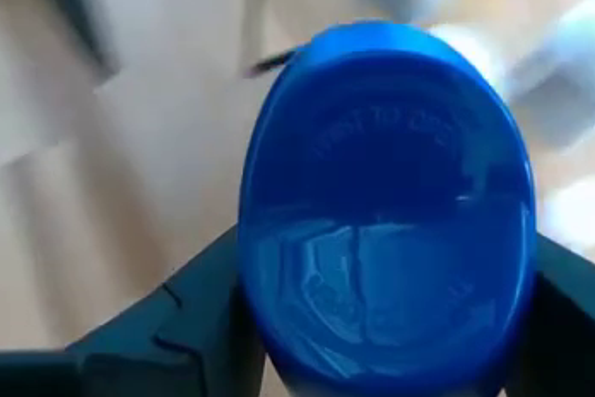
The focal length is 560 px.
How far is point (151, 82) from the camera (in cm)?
44.1
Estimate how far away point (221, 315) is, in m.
0.067
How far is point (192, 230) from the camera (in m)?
0.402
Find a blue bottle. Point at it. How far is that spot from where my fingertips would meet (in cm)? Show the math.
Where the fingertips would meet: pixel (376, 236), depth ≈ 10.9 cm
Blue bottle: pixel (388, 192), depth ≈ 7.7 cm
Ahead = object depth - fingertip depth = 7.7 - 10.9 = -3.2 cm
Right of the fingertips ≈ -0.1 cm
Down from the fingertips ≈ -1.1 cm
Total distance = √(ahead² + right² + down²) = √((-3.2)² + (-0.1)² + (-1.1)²) = 3.4 cm
